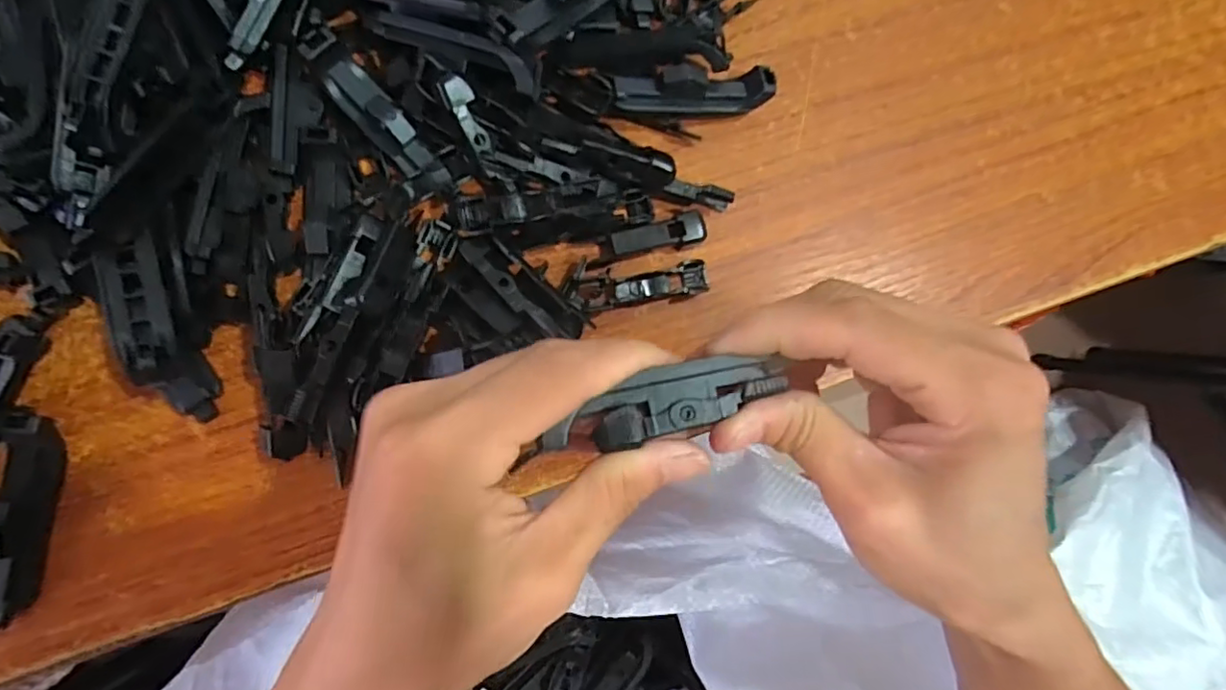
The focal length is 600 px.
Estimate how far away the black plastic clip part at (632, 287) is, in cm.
25.4
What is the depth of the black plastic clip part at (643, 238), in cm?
25.6
